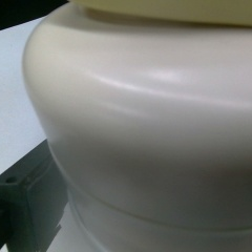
Along the viewing direction, how far away is the point at x=207, y=186? Answer in cm. Return JSON.
Answer: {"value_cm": 5.3}
In terms of distance from the camera, does the point at x=8, y=147 exceed the point at x=3, y=117? Return JSON.
Answer: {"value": false}
farther from camera: the point at x=8, y=135 or the point at x=19, y=98? Return JSON.
Answer: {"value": "point at x=19, y=98"}
Between the point at x=40, y=182 and the point at x=23, y=40, what's closest to the camera? Return JSON.
Answer: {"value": "point at x=40, y=182"}
how far apart the point at x=8, y=147 and the point at x=207, y=186
Answer in cm. Return JSON.
Answer: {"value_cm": 17.8}
distance from the point at x=3, y=117 to the point at x=19, y=98? Answer in cm. Return JSON.
Answer: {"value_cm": 3.1}
